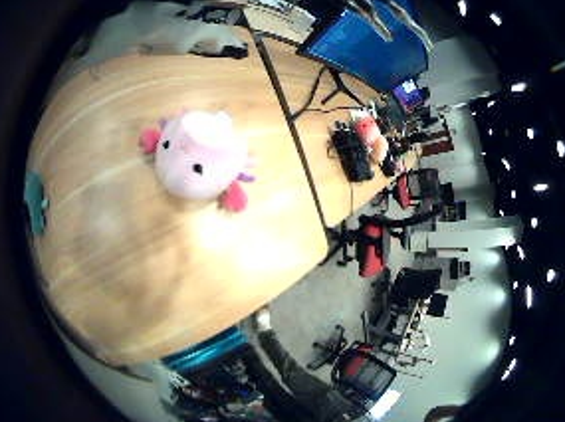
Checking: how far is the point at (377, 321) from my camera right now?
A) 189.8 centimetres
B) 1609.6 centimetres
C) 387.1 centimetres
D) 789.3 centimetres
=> A)
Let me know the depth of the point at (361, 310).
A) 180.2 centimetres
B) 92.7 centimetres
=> A)
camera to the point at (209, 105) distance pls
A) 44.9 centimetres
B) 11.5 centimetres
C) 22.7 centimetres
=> C)
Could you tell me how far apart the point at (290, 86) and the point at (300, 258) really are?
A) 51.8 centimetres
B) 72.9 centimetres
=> A)
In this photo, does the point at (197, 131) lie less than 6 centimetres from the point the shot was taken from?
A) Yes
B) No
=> B)
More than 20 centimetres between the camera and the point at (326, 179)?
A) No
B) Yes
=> B)
